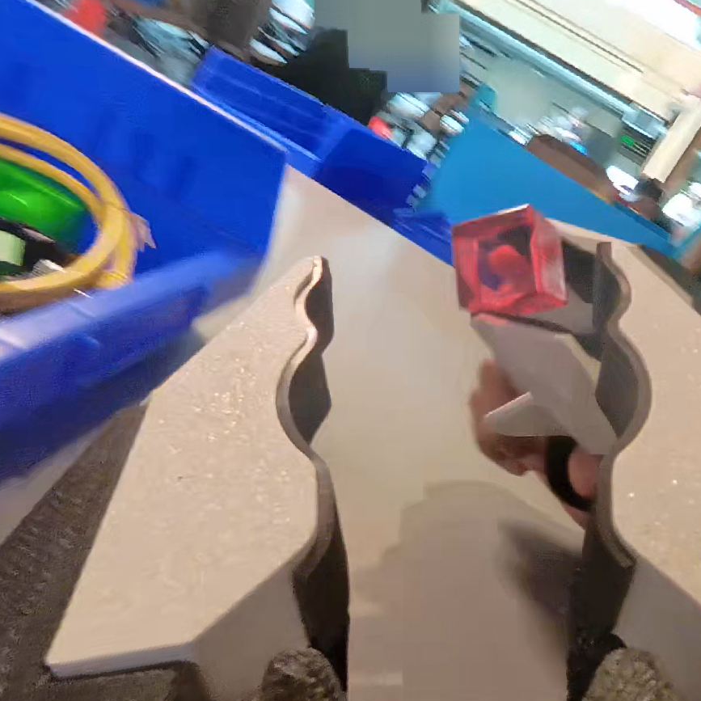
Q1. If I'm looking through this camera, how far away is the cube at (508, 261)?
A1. 167 millimetres

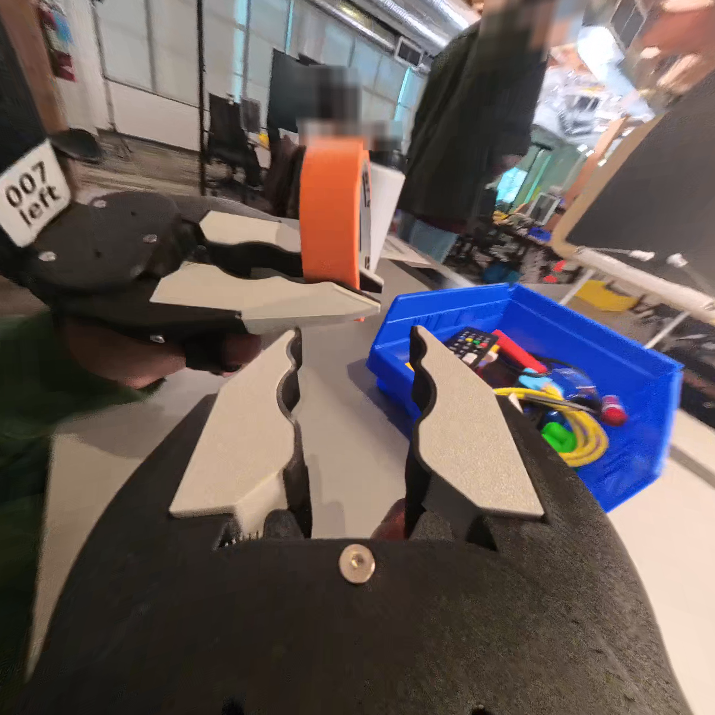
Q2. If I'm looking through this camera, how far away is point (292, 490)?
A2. 74 millimetres

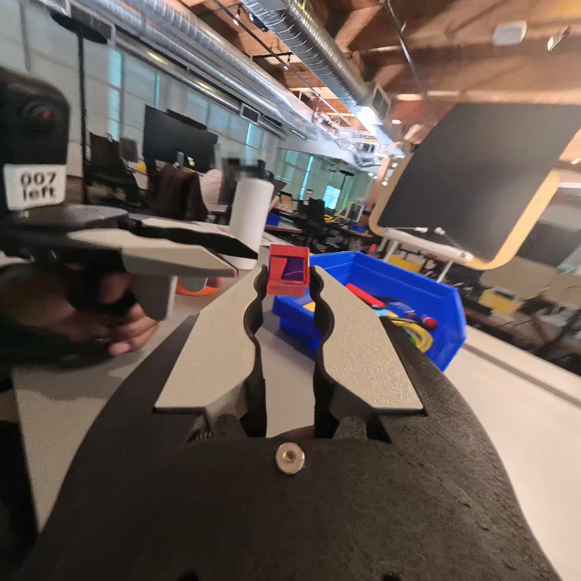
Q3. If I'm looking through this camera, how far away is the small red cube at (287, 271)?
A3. 143 millimetres

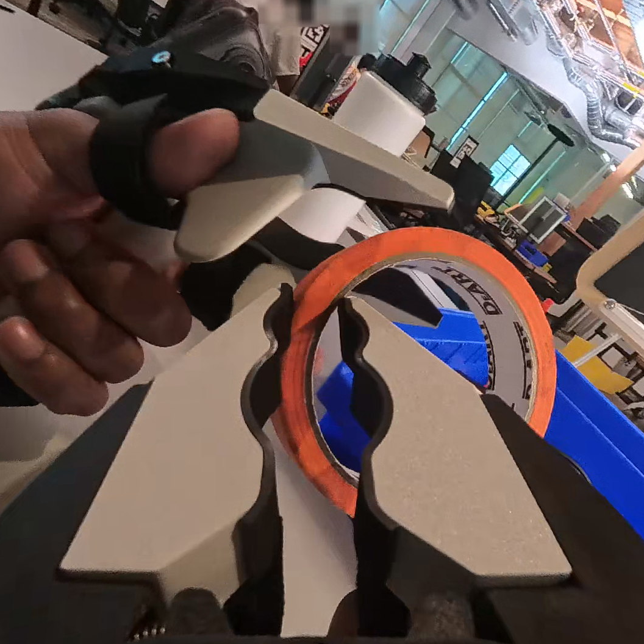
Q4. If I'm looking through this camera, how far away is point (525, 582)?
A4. 63 millimetres

